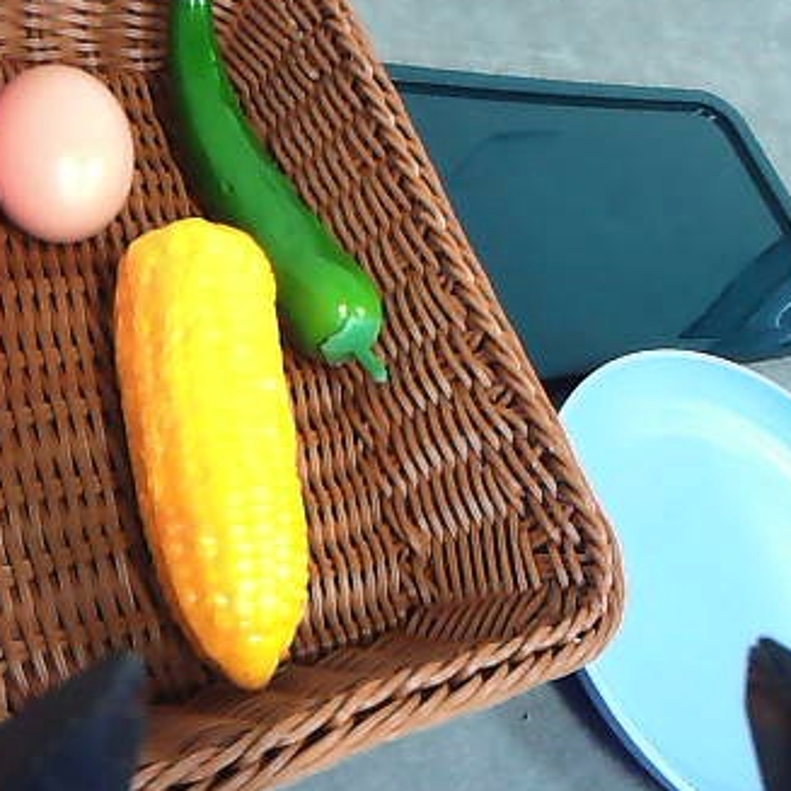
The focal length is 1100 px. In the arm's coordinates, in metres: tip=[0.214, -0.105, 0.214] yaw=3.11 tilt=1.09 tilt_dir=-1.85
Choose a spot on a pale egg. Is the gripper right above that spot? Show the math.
Pale egg: at (61, 148)
Where the gripper would land: below the picture
Gap right in the picture ≈ -0.065 m
Gap up in the picture ≈ 0.211 m
Picture right, in the arm's axes = (cos(yaw), sin(yaw)) = (cos(3.11), sin(3.11)) = (-1.000, 0.032)
Picture up, in the arm's axes = (-sin(yaw), cos(yaw)) = (-0.032, -1.000)
Move = gap right × picture right + gap up × picture up = -0.065 × (-1.000, 0.032) + 0.211 × (-0.032, -1.000) = (0.058, -0.213) m
Goal = tip + move = (0.214, -0.105) + (0.058, -0.213) = (0.272, -0.318) m
Length of the move = √(0.058² + (-0.213)²) = 0.221 m
Lined up (within 0.02 m)? 0.221 ≥ 0.02, so no
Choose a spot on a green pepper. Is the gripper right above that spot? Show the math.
Green pepper: at (325, 293)
Where the gripper would land: below the picture
Gap right in the picture ≈ 0.022 m
Gap up in the picture ≈ 0.194 m
Picture right, in the arm's axes = (cos(yaw), sin(yaw)) = (cos(3.11), sin(3.11)) = (-1.000, 0.032)
Picture up, in the arm's axes = (-sin(yaw), cos(yaw)) = (-0.032, -1.000)
Move = gap right × picture right + gap up × picture up = 0.022 × (-1.000, 0.032) + 0.194 × (-0.032, -1.000) = (-0.028, -0.193) m
Goal = tip + move = (0.214, -0.105) + (-0.028, -0.193) = (0.186, -0.298) m
Length of the move = √((-0.028)² + (-0.193)²) = 0.195 m
Lined up (within 0.02 m)? 0.195 ≥ 0.02, so no
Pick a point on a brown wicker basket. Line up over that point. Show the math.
Brown wicker basket: at (465, 559)
Where the gripper would land: below the picture
Gap right in the picture ≈ 0.085 m
Gap up in the picture ≈ 0.128 m
Picture right, in the arm's axes = (cos(yaw), sin(yaw)) = (cos(3.11), sin(3.11)) = (-1.000, 0.032)
Picture up, in the arm's axes = (-sin(yaw), cos(yaw)) = (-0.032, -1.000)
Move = gap right × picture right + gap up × picture up = 0.085 × (-1.000, 0.032) + 0.128 × (-0.032, -1.000) = (-0.089, -0.125) m
Goal = tip + move = (0.214, -0.105) + (-0.089, -0.125) = (0.125, -0.230) m
Length of the move = √((-0.089)² + (-0.125)²) = 0.153 m
Lined up already (within 0.02 m)? 0.153 ≥ 0.02, so no
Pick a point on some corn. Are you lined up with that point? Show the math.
Corn: at (197, 330)
Where the gripper would land: below the picture
Gap right in the picture ≈ -0.017 m
Gap up in the picture ≈ 0.156 m
Picture right, in the arm's axes = (cos(yaw), sin(yaw)) = (cos(3.11), sin(3.11)) = (-1.000, 0.032)
Picture up, in the arm's axes = (-sin(yaw), cos(yaw)) = (-0.032, -1.000)
Move = gap right × picture right + gap up × picture up = -0.017 × (-1.000, 0.032) + 0.156 × (-0.032, -1.000) = (0.012, -0.157) m
Goal = tip + move = (0.214, -0.105) + (0.012, -0.157) = (0.226, -0.262) m
Length of the move = √(0.012² + (-0.157)²) = 0.157 m
Lined up (within 0.02 m)? 0.157 ≥ 0.02, so no
